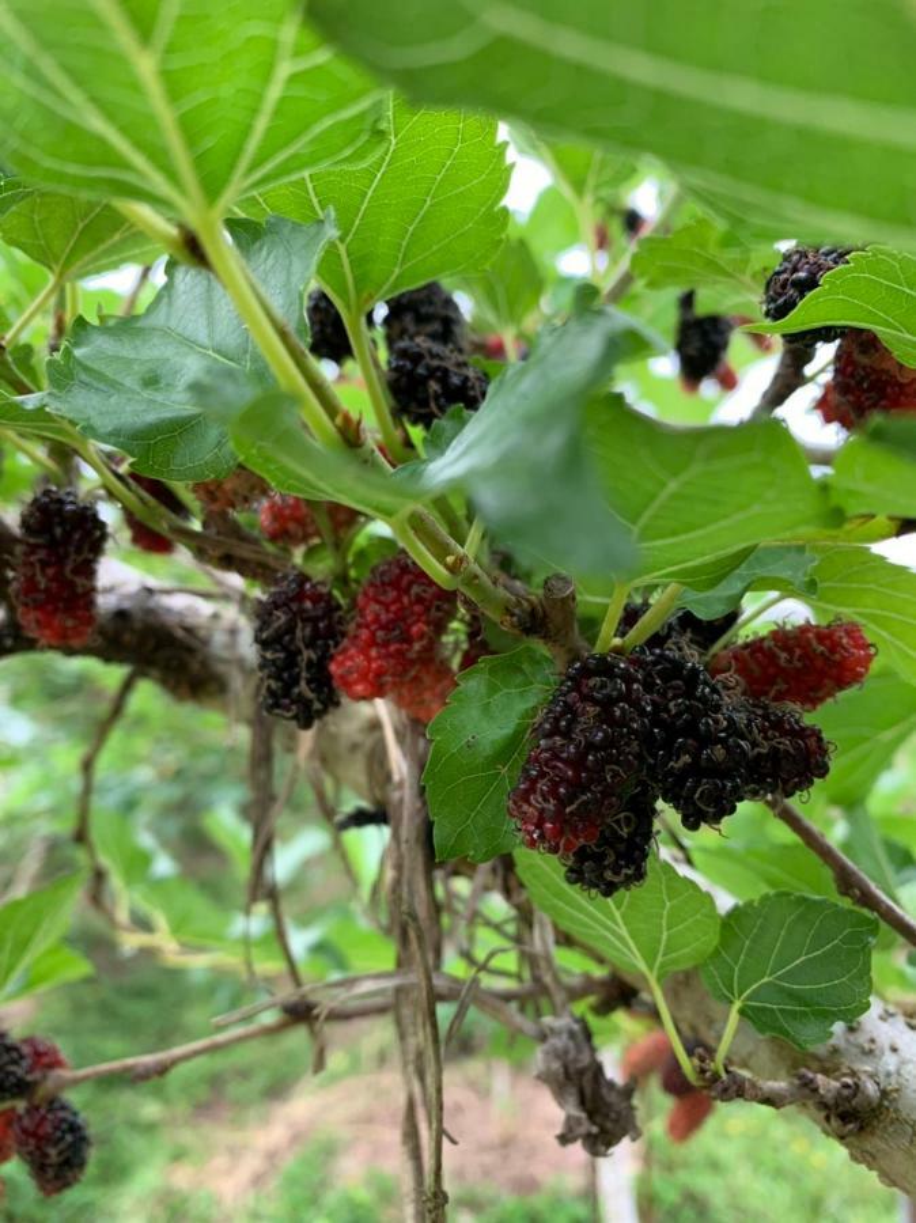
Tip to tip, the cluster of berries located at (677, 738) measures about 2.0 inches.
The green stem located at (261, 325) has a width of 0.1 inches.
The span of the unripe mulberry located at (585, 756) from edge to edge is 0.6 inches.
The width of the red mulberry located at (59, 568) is 0.6 inches.
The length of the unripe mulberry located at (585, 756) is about 1.0 inches.
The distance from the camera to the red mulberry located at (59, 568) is 10.4 inches.
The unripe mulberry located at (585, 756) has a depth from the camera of 7.3 inches.
